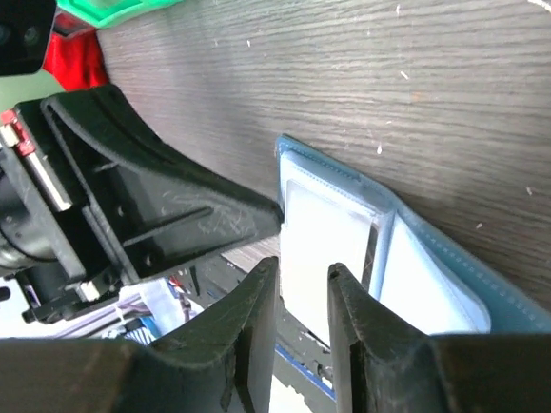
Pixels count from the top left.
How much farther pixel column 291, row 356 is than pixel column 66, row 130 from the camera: 12.5 centimeters.
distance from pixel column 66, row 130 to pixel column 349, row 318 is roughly 16.9 centimeters
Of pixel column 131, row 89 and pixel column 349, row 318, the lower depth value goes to pixel column 349, row 318.
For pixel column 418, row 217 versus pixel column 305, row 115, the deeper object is pixel column 305, row 115.
